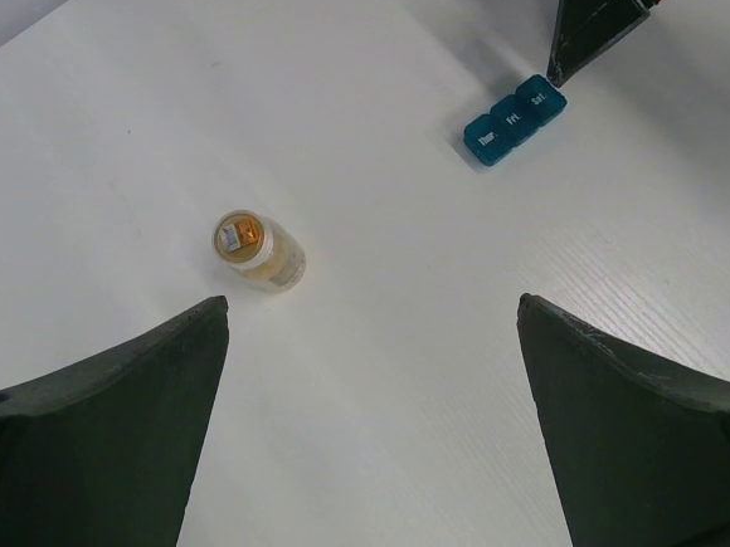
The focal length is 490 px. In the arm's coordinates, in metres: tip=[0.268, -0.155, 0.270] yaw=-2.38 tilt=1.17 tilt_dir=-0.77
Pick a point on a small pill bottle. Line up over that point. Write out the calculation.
Small pill bottle: pixel (251, 242)
Where the gripper would land: (410, 359)
Offset right in the picture ≈ -0.102 m
Offset up in the picture ≈ 0.074 m
Picture right, in the arm's axes = (cos(yaw), sin(yaw)) = (cos(-2.38), sin(-2.38)) = (-0.724, -0.690)
Picture up, in the arm's axes = (-sin(yaw), cos(yaw)) = (0.690, -0.724)
Move = offset right · picture right + offset up · picture up = -0.102 · (-0.724, -0.690) + 0.074 · (0.690, -0.724) = (0.125, 0.017) m
New position = tip + move = (0.268, -0.155) + (0.125, 0.017) = (0.393, -0.138) m
Distance to move = √(0.125² + 0.017²) = 0.126 m
Lined up to begin with (within 0.02 m)? 0.126 ≥ 0.02, so no
